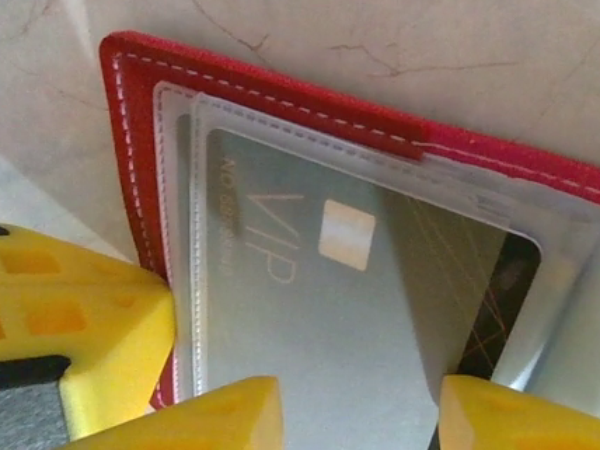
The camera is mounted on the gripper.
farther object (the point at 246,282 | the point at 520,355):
The point at 246,282
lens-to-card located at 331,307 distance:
9.8 centimeters
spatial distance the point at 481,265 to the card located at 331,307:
3.0 centimeters
